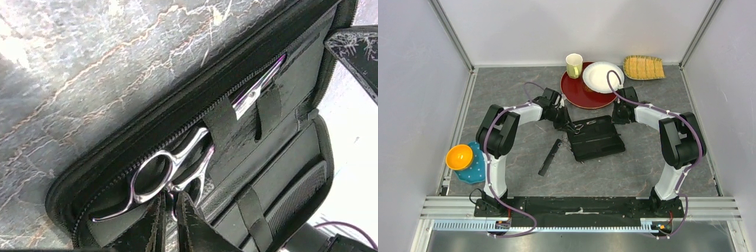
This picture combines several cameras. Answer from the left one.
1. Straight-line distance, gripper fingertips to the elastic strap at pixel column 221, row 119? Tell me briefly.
47 mm.
